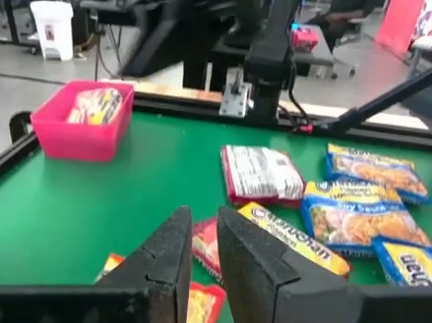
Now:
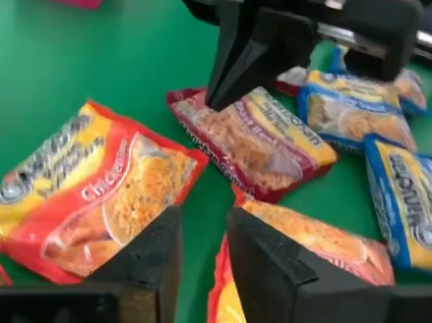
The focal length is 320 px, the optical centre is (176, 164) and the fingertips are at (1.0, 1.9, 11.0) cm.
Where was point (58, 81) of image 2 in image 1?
[82, 231]
